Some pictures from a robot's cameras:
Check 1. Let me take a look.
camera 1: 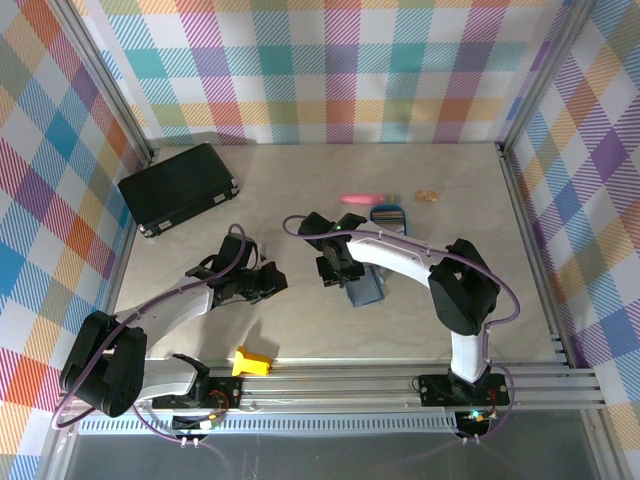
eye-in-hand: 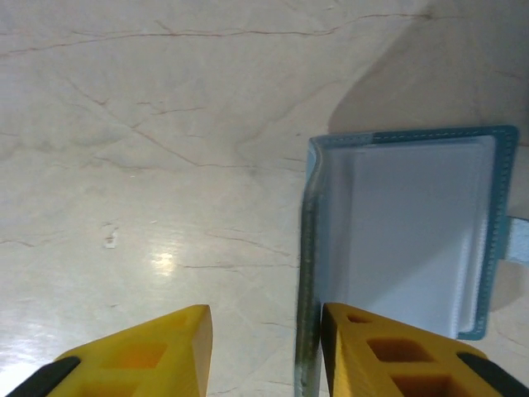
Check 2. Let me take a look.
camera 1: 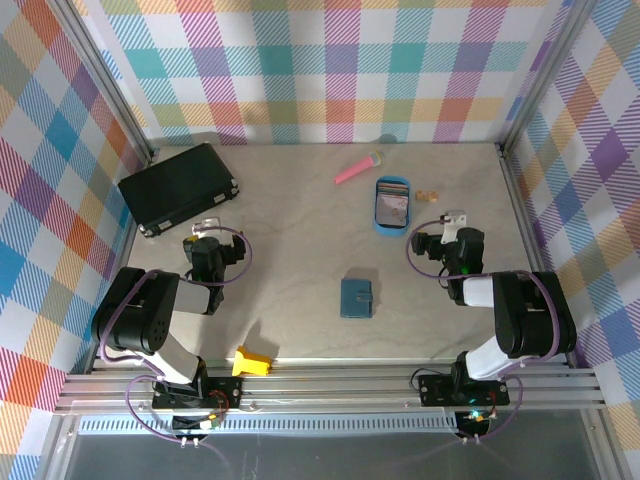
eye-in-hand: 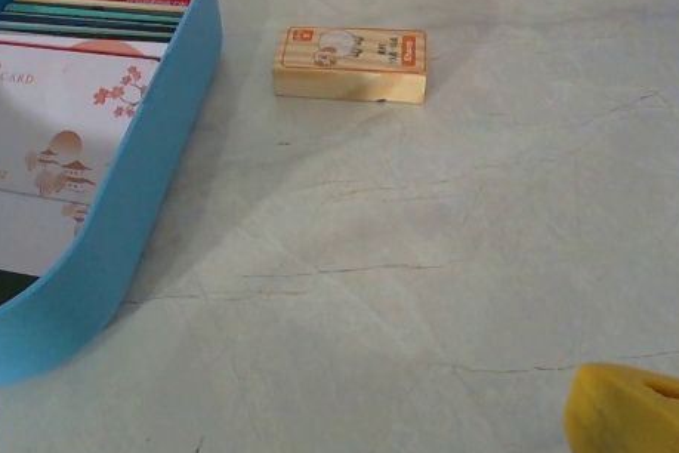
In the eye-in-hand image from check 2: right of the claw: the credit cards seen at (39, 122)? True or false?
false

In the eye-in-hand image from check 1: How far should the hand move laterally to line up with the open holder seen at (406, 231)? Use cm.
6 cm to the right

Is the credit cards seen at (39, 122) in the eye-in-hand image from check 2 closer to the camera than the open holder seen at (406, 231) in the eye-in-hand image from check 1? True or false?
false

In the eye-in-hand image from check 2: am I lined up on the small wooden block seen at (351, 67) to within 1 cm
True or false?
false

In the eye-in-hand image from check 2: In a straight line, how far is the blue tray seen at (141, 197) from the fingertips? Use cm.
11 cm

